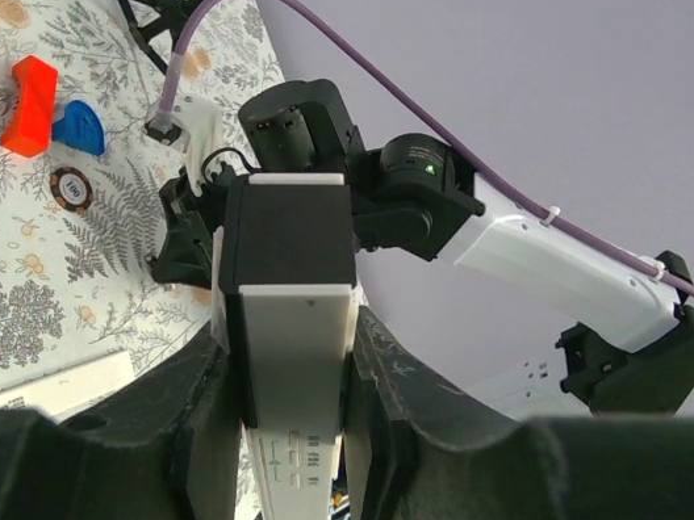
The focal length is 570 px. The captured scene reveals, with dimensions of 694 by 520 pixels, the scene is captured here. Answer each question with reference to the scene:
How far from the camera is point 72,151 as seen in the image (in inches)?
18.42

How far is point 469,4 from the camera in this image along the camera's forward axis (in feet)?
2.543

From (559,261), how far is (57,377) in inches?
14.77

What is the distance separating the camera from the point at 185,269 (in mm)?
497

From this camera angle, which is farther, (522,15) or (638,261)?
(522,15)

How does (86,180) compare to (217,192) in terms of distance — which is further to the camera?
(86,180)

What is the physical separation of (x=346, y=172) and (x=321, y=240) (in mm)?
297

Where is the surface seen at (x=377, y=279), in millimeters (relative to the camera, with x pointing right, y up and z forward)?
(50, -32, 963)

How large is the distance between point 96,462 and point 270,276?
0.184 ft

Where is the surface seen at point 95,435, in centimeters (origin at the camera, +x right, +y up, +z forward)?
(-2.9, -2.0, 6.4)

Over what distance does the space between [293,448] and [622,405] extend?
1.349 ft

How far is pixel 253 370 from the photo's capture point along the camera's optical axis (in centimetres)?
11.2

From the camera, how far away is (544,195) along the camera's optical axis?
82.8 centimetres

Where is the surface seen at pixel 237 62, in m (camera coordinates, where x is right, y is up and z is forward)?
(-0.150, 0.269, 0.752)

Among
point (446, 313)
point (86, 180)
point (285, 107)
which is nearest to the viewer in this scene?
point (285, 107)

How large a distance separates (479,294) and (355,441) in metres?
0.836

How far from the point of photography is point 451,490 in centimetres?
5.1

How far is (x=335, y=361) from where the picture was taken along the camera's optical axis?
0.362 feet

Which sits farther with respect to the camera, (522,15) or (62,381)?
(522,15)

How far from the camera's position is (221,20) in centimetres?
74.0

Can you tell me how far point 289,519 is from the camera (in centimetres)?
17.1

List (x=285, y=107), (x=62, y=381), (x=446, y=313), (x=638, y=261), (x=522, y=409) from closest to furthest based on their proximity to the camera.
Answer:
(x=285, y=107), (x=62, y=381), (x=638, y=261), (x=522, y=409), (x=446, y=313)

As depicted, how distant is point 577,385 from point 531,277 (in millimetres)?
127
